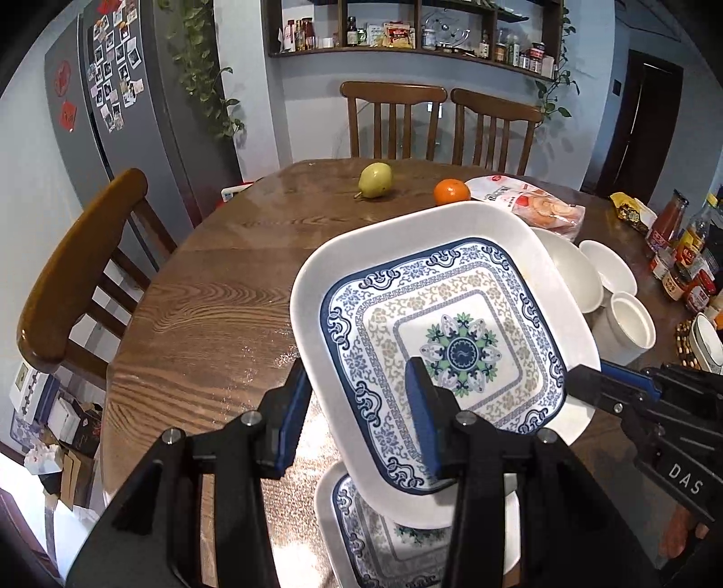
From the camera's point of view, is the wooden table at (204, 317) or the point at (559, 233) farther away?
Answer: The point at (559, 233).
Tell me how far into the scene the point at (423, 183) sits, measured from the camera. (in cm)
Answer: About 49.8cm.
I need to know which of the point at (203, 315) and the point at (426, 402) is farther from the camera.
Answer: The point at (203, 315).
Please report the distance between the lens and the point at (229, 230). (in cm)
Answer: About 40.9cm.
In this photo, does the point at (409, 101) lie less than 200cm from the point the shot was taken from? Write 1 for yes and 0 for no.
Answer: 1
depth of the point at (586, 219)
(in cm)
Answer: About 45.2cm.
